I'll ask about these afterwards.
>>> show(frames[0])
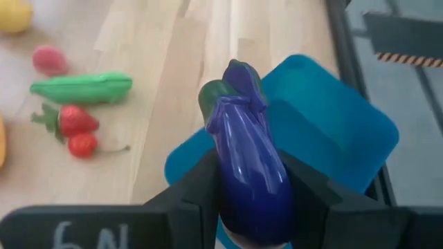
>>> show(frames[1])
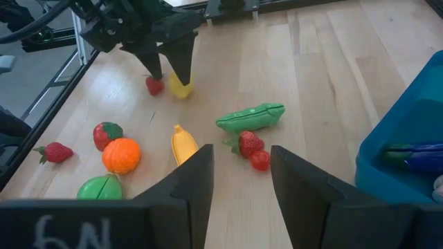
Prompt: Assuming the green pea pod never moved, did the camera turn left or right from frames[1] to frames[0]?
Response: right

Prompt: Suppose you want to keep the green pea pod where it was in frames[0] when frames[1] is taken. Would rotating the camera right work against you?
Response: no

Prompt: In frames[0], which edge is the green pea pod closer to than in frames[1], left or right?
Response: left

